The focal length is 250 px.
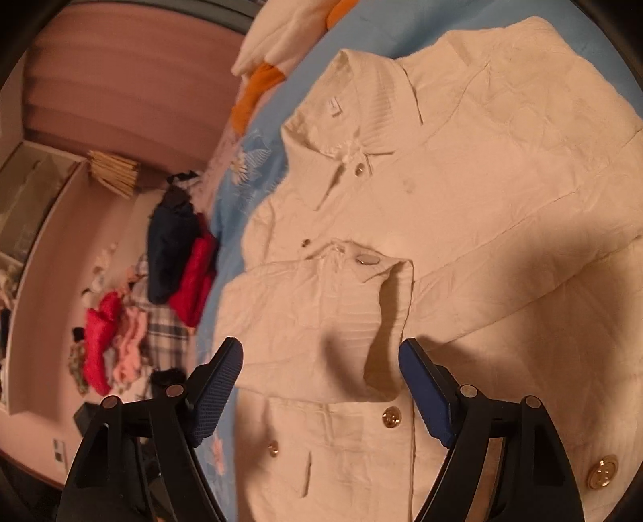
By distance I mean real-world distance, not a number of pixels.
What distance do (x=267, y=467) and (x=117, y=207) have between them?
1.765 meters

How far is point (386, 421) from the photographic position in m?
0.133

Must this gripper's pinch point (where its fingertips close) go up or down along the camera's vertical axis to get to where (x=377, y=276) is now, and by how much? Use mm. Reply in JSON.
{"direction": "up", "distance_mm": 36}

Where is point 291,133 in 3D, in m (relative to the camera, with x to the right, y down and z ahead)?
(-0.041, -0.194, 0.295)

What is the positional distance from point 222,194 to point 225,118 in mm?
863

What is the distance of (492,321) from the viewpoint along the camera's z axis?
0.106 meters

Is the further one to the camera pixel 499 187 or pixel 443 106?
pixel 443 106

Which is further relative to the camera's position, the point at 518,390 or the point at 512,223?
the point at 512,223

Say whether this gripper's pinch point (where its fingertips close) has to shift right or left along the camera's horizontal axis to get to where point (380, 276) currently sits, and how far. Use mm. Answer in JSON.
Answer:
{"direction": "right", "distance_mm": 35}

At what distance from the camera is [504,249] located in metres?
0.109

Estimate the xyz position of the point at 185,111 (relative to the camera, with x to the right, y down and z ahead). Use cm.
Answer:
(-72.5, -87.5, 95.9)

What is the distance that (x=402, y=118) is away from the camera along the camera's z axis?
7.42 inches

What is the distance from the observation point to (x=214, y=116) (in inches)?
40.46

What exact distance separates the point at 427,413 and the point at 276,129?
1.357 feet

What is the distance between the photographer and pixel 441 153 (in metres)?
0.154

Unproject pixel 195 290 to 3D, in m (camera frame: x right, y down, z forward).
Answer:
(-0.337, 0.038, 0.602)

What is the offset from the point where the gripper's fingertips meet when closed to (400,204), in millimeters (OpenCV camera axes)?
(60, -92, 51)

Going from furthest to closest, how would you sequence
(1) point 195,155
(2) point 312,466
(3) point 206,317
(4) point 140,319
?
(1) point 195,155, (4) point 140,319, (3) point 206,317, (2) point 312,466

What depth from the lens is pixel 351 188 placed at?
0.237 metres

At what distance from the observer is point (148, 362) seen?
66.6 cm

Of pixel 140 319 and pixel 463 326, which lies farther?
pixel 140 319

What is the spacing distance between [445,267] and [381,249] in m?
0.057

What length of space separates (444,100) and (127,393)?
1.099 metres

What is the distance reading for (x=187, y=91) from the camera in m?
0.855

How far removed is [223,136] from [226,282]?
0.816m

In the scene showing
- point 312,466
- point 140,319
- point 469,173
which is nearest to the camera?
point 469,173

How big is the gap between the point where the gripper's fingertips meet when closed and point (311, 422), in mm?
90
